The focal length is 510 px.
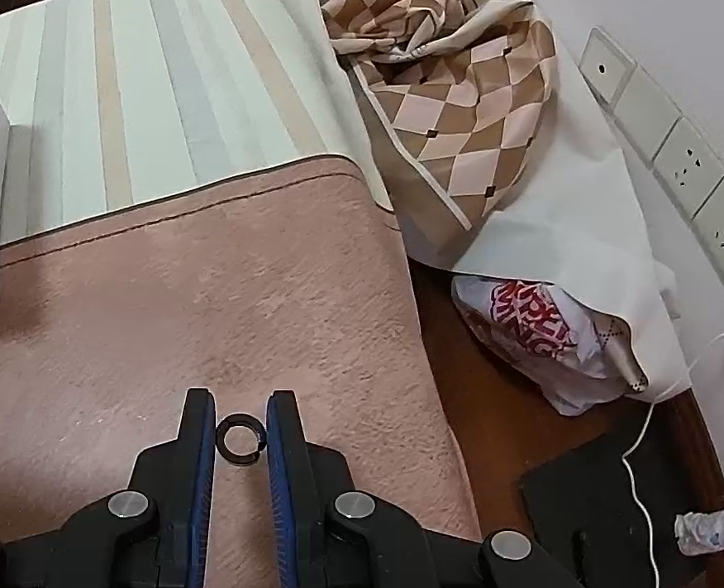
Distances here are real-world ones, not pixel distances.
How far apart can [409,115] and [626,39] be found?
313mm

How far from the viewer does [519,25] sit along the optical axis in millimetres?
572

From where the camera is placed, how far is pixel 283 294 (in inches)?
7.03

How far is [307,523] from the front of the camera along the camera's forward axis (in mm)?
76

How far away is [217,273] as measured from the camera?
0.591 feet

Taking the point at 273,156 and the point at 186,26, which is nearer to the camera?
the point at 273,156

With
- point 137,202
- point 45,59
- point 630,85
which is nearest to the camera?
point 137,202

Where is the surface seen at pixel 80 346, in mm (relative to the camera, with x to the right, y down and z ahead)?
(-98, 19, 159)

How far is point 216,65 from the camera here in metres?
0.243

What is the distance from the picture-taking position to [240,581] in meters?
0.130

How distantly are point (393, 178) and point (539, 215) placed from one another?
0.181 metres

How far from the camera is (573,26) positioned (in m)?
0.601

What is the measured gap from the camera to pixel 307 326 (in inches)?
6.84

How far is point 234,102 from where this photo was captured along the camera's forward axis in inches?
8.98

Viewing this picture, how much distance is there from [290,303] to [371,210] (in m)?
0.056

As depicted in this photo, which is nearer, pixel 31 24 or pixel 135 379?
pixel 135 379

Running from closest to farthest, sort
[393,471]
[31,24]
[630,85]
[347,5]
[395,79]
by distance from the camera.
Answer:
1. [393,471]
2. [31,24]
3. [630,85]
4. [347,5]
5. [395,79]

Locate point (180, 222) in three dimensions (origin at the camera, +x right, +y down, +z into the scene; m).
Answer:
(-0.071, -0.028, 0.190)

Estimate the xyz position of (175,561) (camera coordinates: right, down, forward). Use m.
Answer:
(-0.025, 0.040, 0.064)

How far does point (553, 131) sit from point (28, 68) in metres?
0.584

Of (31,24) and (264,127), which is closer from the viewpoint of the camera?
(264,127)

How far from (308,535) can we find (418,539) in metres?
0.017

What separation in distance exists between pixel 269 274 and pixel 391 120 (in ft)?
1.572
